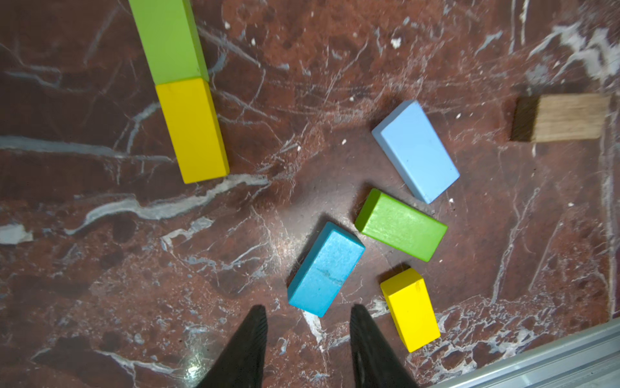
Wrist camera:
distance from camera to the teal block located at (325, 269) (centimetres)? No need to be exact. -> 15 centimetres.
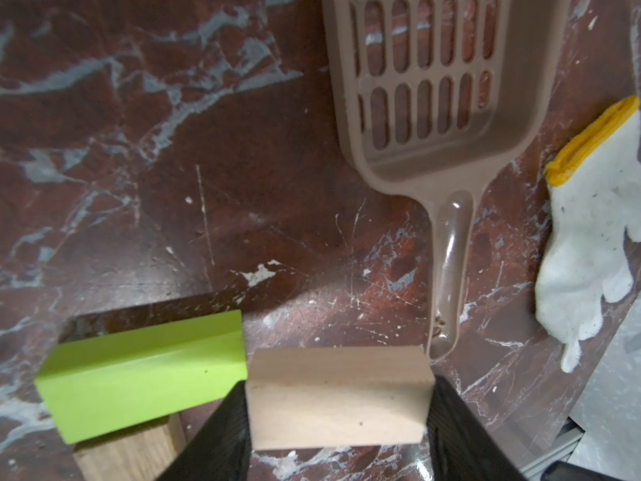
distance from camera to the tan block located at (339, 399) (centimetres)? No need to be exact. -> 8 centimetres.
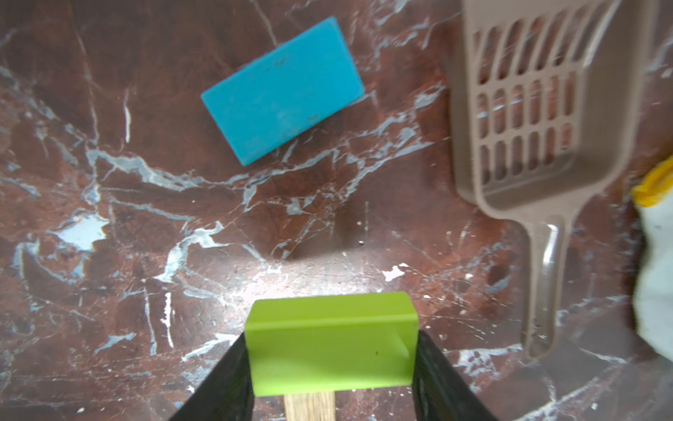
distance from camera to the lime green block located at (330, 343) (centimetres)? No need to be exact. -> 8 centimetres.
